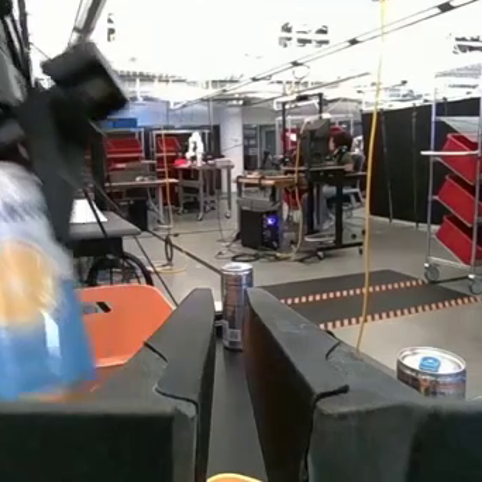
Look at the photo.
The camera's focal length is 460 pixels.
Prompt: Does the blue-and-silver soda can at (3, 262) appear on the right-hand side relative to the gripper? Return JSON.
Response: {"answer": false}

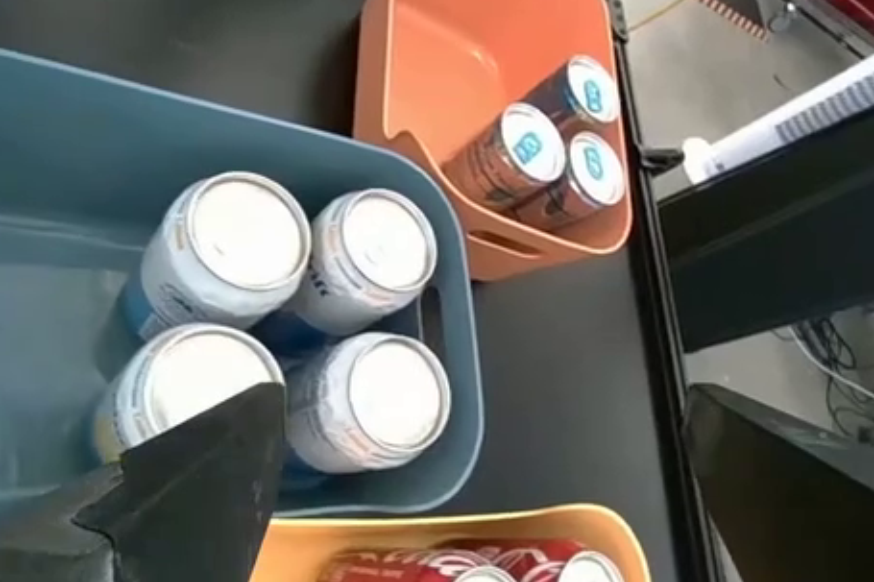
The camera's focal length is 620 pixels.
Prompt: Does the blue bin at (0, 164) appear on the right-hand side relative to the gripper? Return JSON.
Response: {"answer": false}

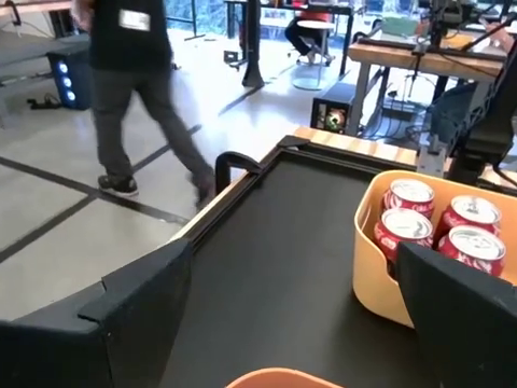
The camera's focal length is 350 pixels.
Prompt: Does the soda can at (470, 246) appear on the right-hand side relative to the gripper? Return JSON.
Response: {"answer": true}

